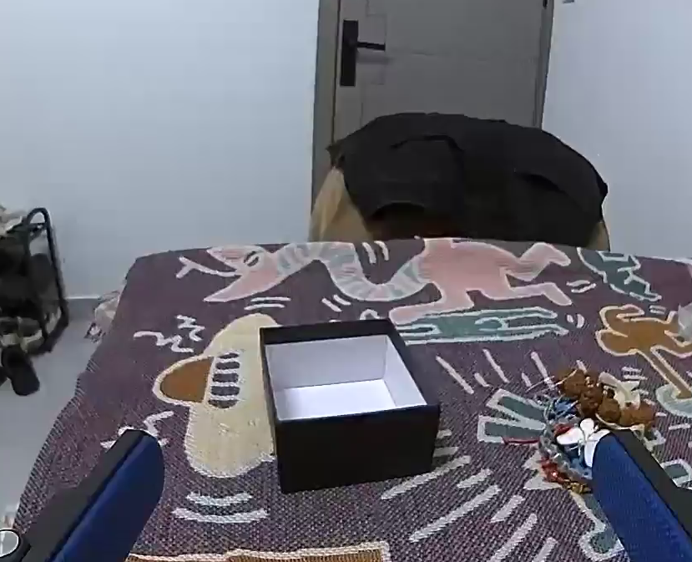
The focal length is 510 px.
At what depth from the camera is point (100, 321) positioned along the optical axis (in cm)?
56.6

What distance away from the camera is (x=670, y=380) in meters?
0.422

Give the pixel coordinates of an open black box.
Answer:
(351, 404)

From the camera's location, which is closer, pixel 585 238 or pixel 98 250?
pixel 585 238

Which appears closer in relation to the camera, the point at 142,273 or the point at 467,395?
the point at 467,395

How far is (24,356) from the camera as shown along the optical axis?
5.039 ft

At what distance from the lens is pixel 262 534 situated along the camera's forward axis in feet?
0.906

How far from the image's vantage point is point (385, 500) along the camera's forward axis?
30.6 centimetres

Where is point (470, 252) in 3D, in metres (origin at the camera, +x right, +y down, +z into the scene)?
(0.155, -0.035, 0.630)

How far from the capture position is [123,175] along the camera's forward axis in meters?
1.710

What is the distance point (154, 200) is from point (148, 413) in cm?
155.6

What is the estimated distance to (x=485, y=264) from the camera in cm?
62.5

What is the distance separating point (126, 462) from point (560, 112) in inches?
75.87

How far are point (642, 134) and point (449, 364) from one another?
4.020ft

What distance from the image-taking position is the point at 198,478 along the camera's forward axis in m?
0.314

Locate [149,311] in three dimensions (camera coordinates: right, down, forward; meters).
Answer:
(-0.205, 0.032, 0.508)

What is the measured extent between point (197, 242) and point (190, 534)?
1.688 meters

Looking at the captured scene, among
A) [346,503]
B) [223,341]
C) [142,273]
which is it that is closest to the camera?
[346,503]
